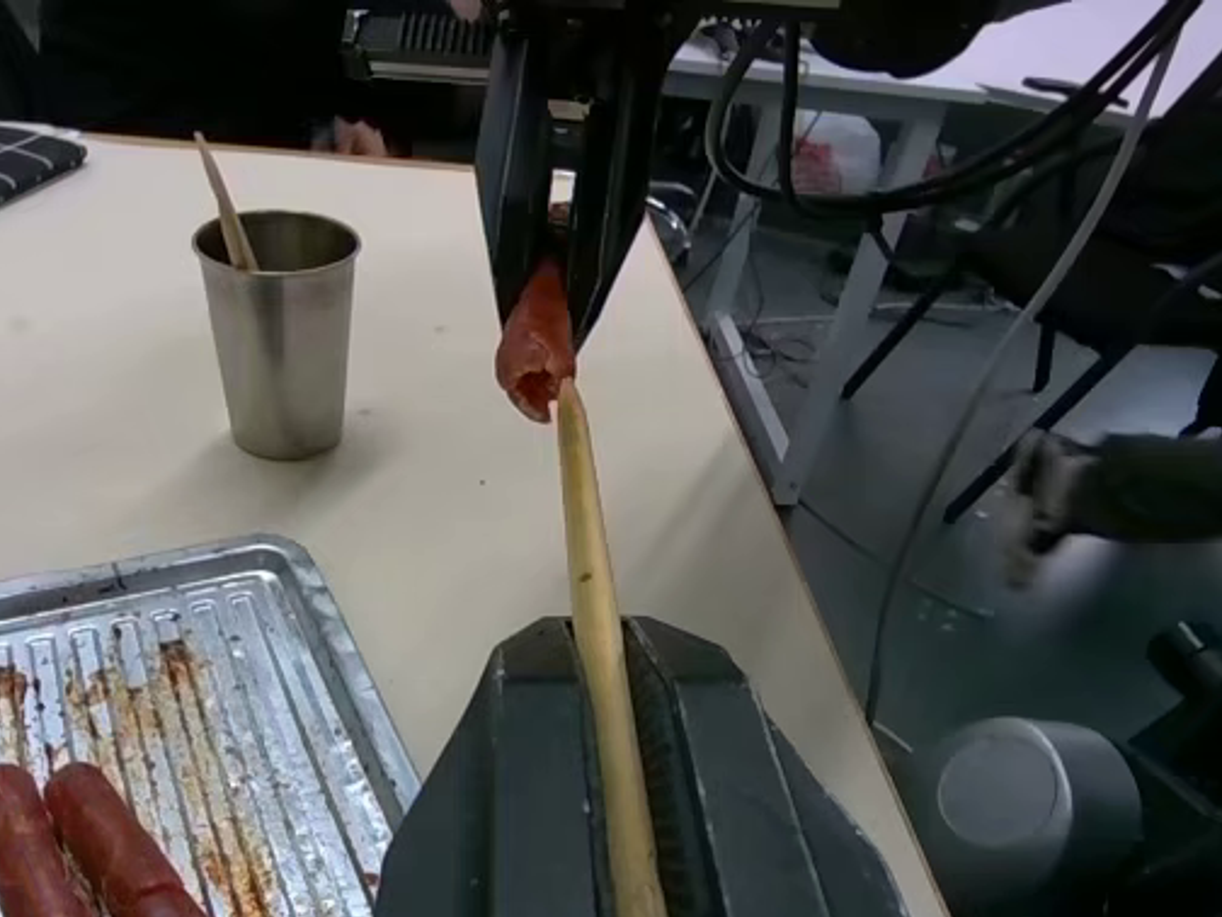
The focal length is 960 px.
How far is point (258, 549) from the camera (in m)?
0.341
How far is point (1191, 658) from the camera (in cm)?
65.2
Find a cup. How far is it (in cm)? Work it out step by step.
Position in the image: (280, 328)
Opposite edges: (277, 212), (277, 459)
Size in the image = 459 − 212 = 247 px
Real size ≈ 10.0 cm
Distance = focal length × real size / size in the image = 960 × 10.0 / 247 = 38.9 cm
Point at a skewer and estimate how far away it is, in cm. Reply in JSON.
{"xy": [595, 595], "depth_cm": 9.7}
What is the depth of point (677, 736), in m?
0.071
